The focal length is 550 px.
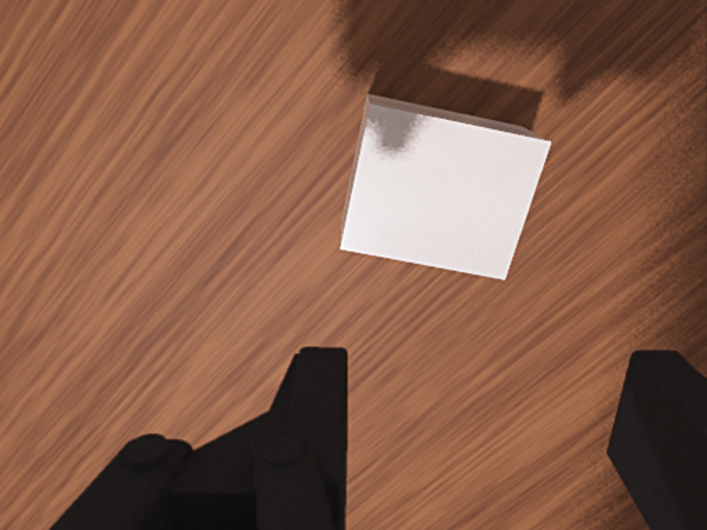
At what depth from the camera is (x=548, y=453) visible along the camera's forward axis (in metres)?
0.243

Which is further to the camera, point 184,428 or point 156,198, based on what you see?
point 184,428

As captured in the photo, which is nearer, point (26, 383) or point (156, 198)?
point (156, 198)

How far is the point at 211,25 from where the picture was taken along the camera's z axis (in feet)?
0.577

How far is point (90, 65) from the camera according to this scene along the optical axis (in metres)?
0.180

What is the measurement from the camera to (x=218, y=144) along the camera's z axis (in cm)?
19.0

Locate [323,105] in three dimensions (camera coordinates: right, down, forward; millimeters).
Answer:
(-10, -54, 185)

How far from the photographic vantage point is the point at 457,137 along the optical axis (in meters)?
0.159

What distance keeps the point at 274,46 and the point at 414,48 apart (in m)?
0.046

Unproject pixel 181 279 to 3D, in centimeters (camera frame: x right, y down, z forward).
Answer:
(-6.5, 0.6, 21.0)

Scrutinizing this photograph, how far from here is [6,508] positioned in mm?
253

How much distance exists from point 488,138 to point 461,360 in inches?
3.93

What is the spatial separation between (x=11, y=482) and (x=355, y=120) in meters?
0.221

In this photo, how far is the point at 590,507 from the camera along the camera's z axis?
255mm

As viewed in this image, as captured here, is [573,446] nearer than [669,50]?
No

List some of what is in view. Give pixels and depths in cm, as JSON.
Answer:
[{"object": "block", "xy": [439, 187], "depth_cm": 16.5}]

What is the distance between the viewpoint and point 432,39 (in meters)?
0.178

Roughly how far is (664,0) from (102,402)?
25.4 centimetres
